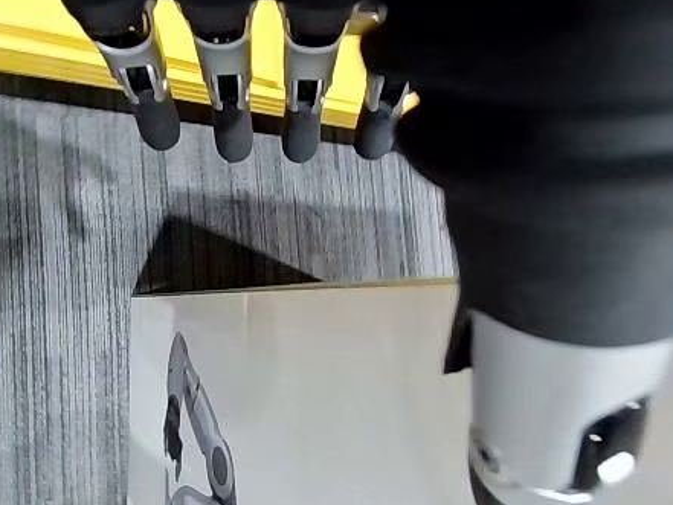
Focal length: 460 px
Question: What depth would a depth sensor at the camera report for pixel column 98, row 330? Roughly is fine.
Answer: Around 56 cm

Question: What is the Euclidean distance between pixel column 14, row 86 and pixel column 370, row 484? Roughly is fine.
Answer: Around 61 cm

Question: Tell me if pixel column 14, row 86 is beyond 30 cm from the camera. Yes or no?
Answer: Yes

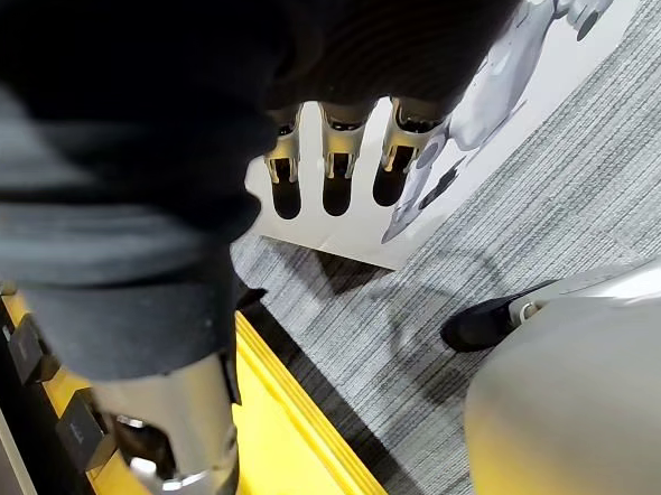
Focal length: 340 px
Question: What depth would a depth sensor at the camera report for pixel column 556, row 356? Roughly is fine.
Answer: Around 16 cm

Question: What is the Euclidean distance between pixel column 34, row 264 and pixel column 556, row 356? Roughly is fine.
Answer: Around 20 cm

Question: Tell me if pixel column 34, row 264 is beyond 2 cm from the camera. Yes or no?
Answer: Yes

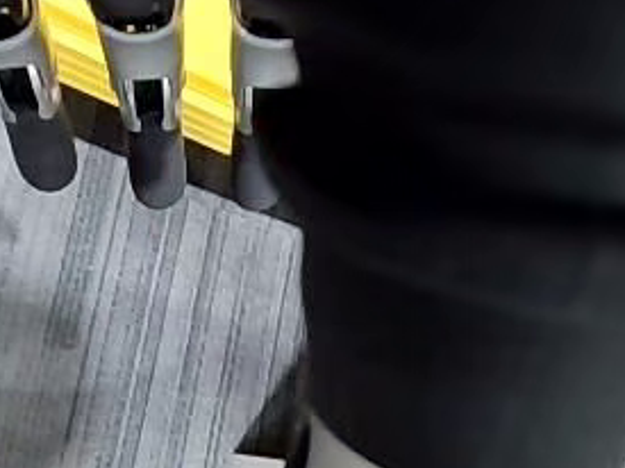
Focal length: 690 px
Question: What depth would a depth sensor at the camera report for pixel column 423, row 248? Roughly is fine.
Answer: Around 8 cm

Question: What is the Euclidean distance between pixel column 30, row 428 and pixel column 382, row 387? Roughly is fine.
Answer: Around 56 cm

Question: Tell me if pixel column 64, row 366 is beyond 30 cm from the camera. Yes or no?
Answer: Yes

